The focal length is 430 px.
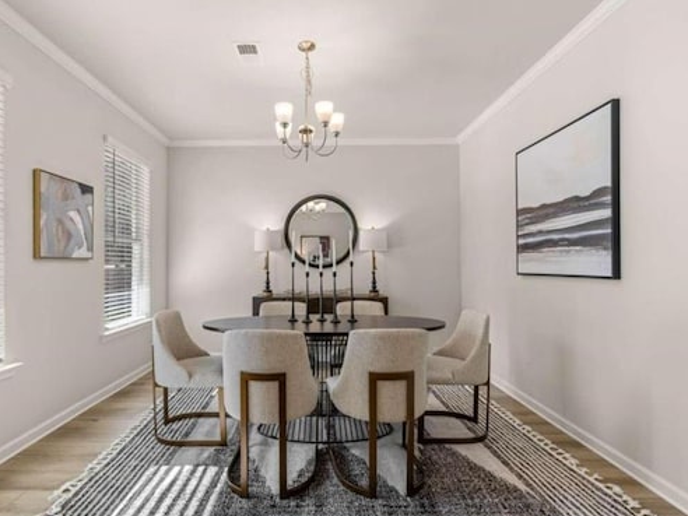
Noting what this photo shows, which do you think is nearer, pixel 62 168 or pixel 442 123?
pixel 62 168

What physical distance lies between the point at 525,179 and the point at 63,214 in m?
3.51

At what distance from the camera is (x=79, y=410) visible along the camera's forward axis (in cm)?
313

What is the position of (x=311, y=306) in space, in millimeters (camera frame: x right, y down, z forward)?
(-379, 548, 4845)

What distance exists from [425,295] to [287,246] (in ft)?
5.71

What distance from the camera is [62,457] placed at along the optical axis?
7.94 ft

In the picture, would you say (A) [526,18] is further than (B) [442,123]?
No

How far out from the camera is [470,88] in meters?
3.80

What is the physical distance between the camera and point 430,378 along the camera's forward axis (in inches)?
106

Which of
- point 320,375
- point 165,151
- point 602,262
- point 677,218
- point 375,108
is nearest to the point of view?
point 677,218

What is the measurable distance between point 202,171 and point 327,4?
3.12m

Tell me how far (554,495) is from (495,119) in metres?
3.24

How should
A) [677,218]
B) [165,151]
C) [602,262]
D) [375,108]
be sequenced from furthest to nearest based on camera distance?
[165,151], [375,108], [602,262], [677,218]

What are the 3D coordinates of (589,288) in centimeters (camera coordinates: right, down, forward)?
(152, 19, 283)

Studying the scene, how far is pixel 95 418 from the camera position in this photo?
3.05 meters

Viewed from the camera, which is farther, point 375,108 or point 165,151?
point 165,151

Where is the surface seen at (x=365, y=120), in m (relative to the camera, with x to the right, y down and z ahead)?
(0.21, -1.41, 4.54)

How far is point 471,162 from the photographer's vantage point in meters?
4.91

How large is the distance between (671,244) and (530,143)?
161 centimetres

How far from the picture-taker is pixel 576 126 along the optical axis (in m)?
2.91

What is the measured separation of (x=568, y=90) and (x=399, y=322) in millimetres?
1927

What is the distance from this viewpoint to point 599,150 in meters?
2.69

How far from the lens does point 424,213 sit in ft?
17.3
